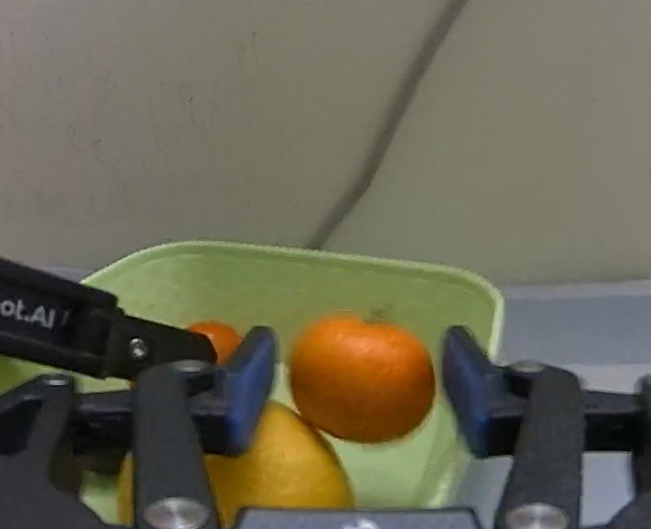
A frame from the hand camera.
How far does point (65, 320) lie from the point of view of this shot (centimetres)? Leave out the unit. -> 11.9
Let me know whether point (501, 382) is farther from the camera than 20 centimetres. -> No
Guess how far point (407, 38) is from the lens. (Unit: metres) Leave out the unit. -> 0.307
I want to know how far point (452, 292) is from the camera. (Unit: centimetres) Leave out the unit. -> 24.4
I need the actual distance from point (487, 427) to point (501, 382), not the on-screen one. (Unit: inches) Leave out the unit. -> 0.4
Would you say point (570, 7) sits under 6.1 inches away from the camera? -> No
